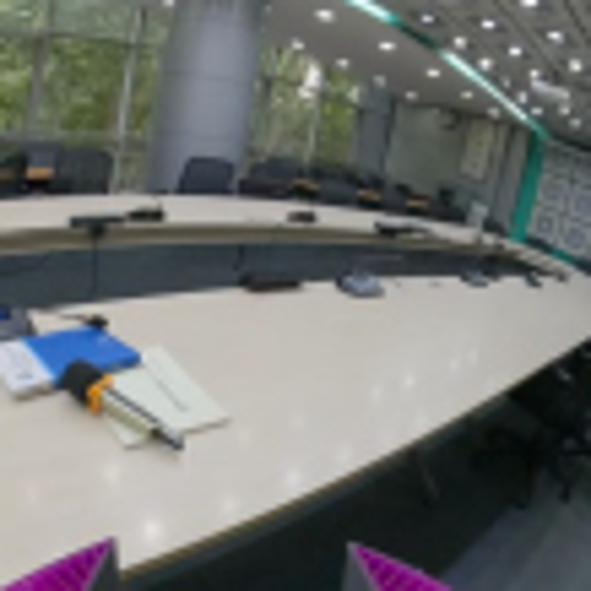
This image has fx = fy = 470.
In this picture, how far from the camera is the point at (512, 78)? A rough figure will do.

5.9 metres.

Find the distance between the point at (225, 279) and the camera. A rough figure will do.

3.4 metres.

Is it more than 3 metres from the camera to the point at (143, 40)?

Yep.

Ranking the point at (8, 84) and the point at (46, 317) by distance from the camera, which comes out farther?

The point at (8, 84).

In this picture, how far from the camera is the point at (279, 8)? A rough figure will do.

5.1 metres.

